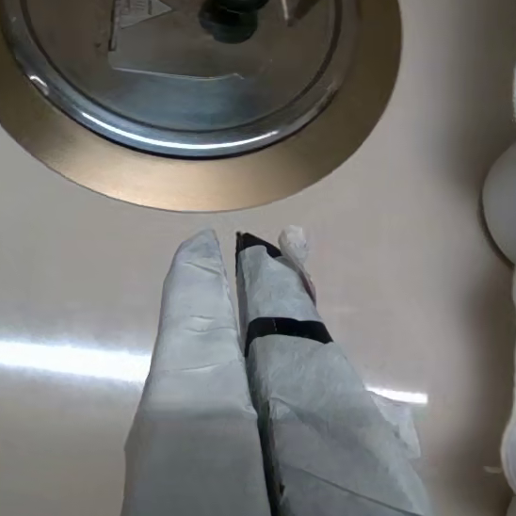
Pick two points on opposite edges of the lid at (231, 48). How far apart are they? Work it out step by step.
Physical size ≈ 23.6 cm
Opposite edges: (12, 48), (351, 48)
Apparent size = 351 - 12 = 339 px
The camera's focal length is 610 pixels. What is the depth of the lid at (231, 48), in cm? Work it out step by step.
Distance = focal length * physical size / apparent size = 610 * 23.6 / 339 = 42.5 cm
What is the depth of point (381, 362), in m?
0.38
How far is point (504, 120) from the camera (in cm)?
44.6
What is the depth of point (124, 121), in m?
0.39
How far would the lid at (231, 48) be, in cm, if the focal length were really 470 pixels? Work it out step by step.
Distance = focal length * physical size / apparent size = 470 * 23.6 / 339 = 32.7 cm
